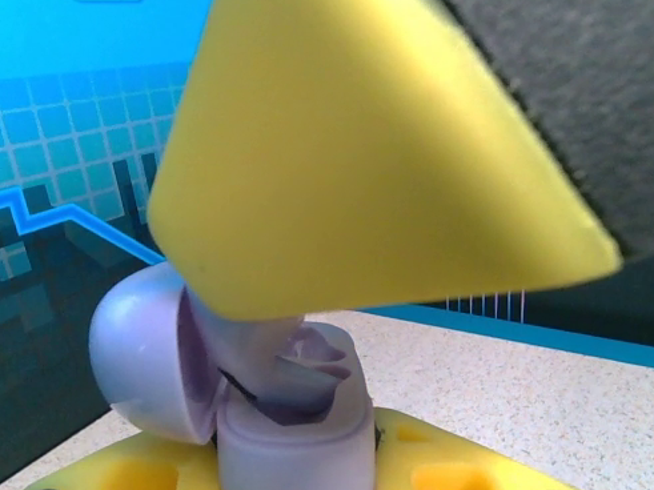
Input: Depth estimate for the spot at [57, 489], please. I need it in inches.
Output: about 2.4 inches
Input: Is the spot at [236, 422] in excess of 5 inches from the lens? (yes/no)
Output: no
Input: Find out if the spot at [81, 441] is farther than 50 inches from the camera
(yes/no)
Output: no
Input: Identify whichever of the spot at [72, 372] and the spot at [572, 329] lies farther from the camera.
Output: the spot at [572, 329]
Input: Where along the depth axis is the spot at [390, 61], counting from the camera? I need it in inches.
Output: about 1.3 inches
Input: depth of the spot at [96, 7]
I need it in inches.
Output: about 22.7 inches
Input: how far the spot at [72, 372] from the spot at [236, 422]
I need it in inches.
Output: about 24.2 inches
